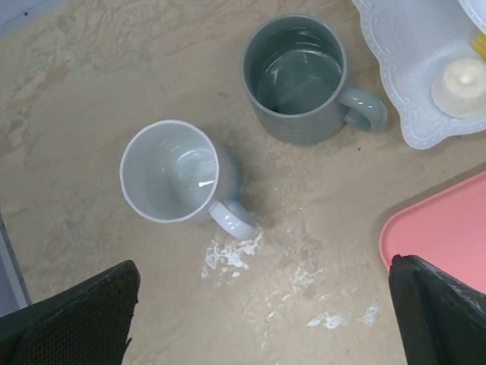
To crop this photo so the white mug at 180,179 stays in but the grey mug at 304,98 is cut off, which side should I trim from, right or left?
Right.

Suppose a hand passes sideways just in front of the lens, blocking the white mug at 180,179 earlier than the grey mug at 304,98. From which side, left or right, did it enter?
Left.

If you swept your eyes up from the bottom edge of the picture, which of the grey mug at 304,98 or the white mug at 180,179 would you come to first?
The white mug.

